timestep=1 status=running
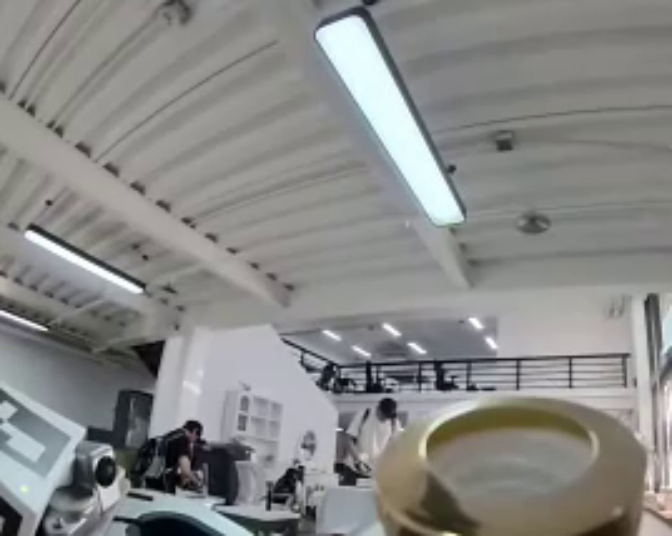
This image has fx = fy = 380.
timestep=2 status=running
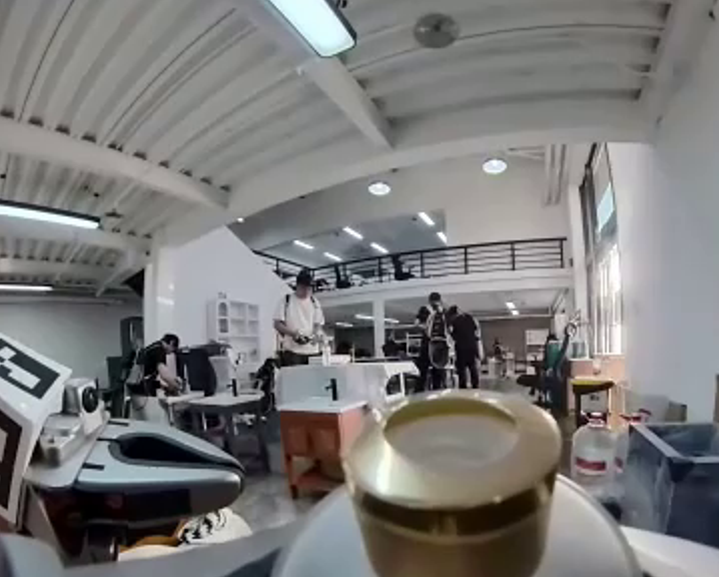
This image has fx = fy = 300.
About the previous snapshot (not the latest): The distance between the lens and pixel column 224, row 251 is 3.7 metres.
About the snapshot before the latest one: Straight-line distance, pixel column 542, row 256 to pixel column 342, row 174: 1.6 metres.
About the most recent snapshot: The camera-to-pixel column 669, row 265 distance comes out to 1.4 metres.
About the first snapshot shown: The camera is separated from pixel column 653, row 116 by 1.5 metres.
